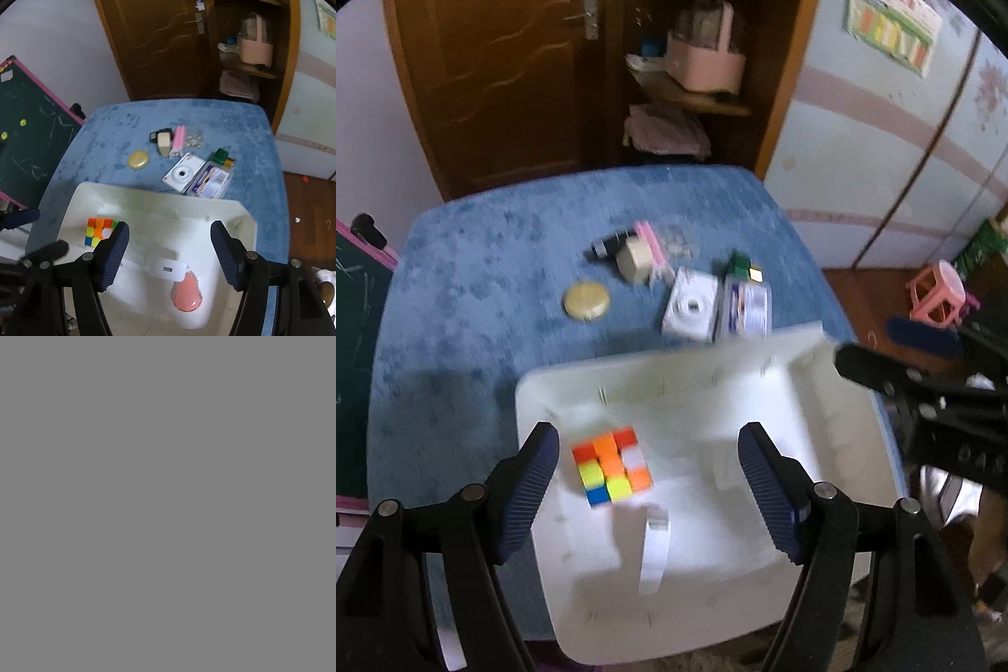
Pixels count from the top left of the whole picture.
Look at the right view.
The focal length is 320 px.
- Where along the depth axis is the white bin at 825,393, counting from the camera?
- 31.7 cm
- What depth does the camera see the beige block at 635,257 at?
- 33.9 cm
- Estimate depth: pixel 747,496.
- 28.0 cm
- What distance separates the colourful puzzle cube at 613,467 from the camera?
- 23.1 cm
